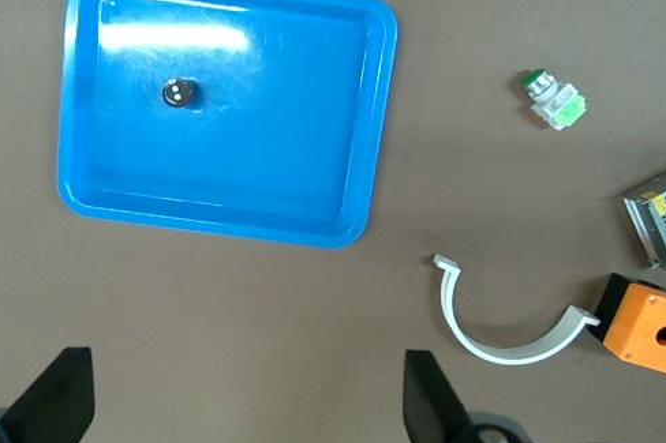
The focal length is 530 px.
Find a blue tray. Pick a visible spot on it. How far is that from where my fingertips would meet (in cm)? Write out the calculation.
Where the fingertips would meet: pixel (248, 380), depth ≈ 16.4 cm
Blue tray: pixel (269, 157), depth ≈ 57.9 cm
Ahead = object depth - fingertip depth = 57.9 - 16.4 = 41.5 cm
Right of the fingertips ≈ -0.3 cm
Down from the fingertips ≈ -8.7 cm
Total distance = √(ahead² + right² + down²) = √(41.5² + (-0.3)² + (-8.7)²) = 42.4 cm
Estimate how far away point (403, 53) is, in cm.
55.7
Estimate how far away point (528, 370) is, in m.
0.622
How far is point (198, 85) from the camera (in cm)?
56.5
